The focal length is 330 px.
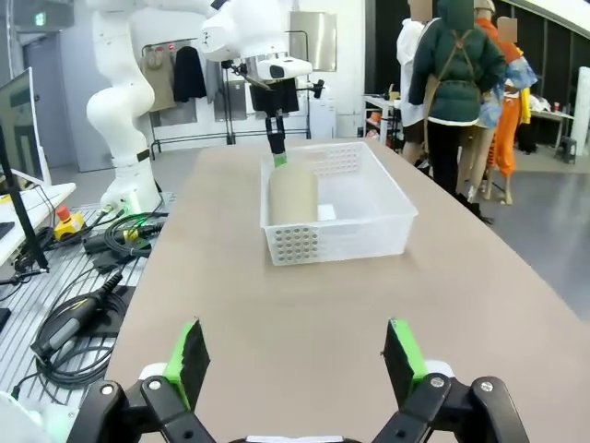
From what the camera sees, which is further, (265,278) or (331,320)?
(265,278)

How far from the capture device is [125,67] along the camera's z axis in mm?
738

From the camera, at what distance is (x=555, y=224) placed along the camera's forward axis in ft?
7.224

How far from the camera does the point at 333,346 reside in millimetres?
342

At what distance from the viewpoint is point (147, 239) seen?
811 mm

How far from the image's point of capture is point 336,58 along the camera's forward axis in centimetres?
355.7

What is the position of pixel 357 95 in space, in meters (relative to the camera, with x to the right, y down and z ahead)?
(0.739, -1.675, 3.831)

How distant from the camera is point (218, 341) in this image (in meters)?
0.349

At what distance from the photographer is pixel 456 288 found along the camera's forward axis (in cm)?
41.2

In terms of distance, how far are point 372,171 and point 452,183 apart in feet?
5.341

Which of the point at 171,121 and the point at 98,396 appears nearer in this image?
the point at 98,396

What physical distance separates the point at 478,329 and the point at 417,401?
0.324m

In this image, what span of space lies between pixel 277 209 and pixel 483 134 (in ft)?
6.761

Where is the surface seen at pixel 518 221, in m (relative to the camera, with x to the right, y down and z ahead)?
(1.762, -0.083, 2.258)

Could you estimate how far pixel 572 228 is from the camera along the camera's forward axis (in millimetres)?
2144

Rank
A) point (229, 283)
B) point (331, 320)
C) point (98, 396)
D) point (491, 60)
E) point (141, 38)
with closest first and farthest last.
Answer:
1. point (98, 396)
2. point (331, 320)
3. point (229, 283)
4. point (491, 60)
5. point (141, 38)

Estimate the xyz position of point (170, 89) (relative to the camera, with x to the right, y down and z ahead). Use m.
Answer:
(-1.486, -1.666, 3.490)

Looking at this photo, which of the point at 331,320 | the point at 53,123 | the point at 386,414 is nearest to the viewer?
the point at 386,414

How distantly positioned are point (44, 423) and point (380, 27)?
4372 mm

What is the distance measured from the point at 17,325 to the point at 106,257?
0.281 meters

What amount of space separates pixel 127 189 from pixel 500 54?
2.034 metres

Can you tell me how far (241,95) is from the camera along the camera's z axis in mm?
3667

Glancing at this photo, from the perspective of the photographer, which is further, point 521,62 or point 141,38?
point 141,38
